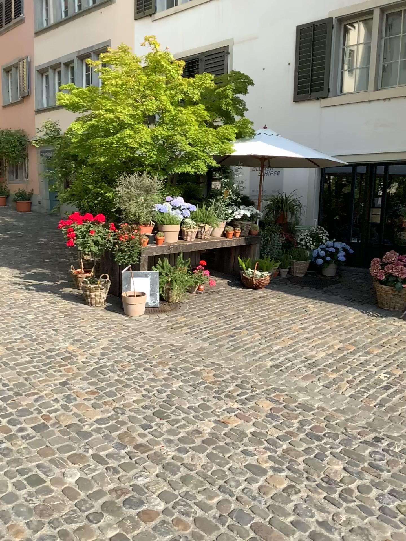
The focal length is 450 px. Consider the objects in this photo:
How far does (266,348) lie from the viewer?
4395 mm

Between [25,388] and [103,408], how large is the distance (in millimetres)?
639

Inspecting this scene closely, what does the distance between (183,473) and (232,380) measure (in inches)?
50.4

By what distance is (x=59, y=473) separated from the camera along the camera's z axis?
7.52 feet

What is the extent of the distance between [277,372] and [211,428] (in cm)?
116

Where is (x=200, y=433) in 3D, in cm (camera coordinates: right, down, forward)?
(-2, 101, 276)

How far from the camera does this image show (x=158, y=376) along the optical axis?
140 inches

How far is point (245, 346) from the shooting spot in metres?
4.42

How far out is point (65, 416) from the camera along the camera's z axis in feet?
9.32

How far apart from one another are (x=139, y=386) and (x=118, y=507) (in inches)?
50.0

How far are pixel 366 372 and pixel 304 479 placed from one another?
1834 millimetres

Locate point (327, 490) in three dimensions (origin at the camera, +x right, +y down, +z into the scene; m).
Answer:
(0.63, 1.13, 2.30)

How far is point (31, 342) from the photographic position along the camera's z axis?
13.4 ft

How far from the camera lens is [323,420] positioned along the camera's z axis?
3.02 meters

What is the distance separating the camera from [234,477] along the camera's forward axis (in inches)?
92.6

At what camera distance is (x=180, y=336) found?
4.58 m

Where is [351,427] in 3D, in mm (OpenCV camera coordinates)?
(970, 1042, 2967)
